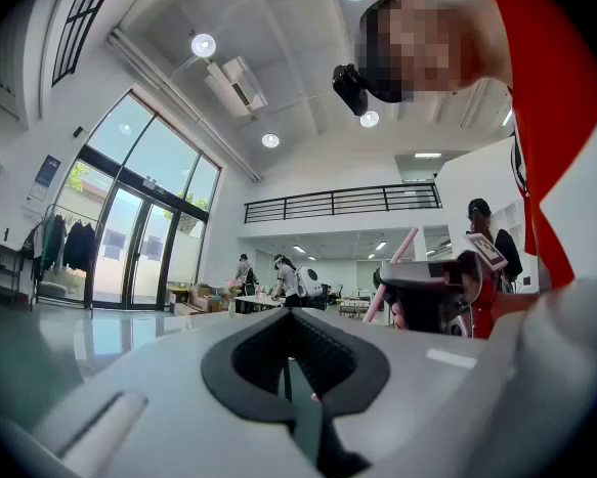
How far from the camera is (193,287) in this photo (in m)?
3.265

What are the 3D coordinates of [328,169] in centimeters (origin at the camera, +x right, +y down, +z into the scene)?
(99.3, -229.4, 478.8)

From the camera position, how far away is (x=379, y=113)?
4.042 meters

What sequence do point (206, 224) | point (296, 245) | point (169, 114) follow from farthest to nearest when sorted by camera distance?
point (296, 245) → point (206, 224) → point (169, 114)

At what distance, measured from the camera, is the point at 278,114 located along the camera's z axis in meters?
4.077

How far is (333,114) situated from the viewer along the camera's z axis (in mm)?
4177

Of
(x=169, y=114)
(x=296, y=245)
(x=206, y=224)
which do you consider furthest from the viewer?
(x=296, y=245)

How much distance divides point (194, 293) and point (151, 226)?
5.973 feet

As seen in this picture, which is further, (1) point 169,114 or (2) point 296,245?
(2) point 296,245

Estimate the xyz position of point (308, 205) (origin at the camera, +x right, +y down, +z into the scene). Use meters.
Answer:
(0.319, -1.045, 4.692)

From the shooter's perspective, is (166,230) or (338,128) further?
(338,128)

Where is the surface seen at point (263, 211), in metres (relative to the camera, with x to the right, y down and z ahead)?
(-1.187, -0.946, 5.133)

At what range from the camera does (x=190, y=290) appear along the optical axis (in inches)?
126.77

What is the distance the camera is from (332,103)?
3787 mm

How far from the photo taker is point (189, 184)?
11.322 feet

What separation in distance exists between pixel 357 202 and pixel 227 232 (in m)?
4.035

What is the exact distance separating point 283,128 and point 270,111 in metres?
0.775

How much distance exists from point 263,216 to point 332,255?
3786 millimetres

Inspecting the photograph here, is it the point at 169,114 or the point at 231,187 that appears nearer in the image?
the point at 169,114

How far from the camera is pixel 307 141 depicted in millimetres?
5248

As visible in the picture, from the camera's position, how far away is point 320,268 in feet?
25.728

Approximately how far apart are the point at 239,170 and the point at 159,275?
4.178 m

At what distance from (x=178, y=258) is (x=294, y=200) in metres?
3.725
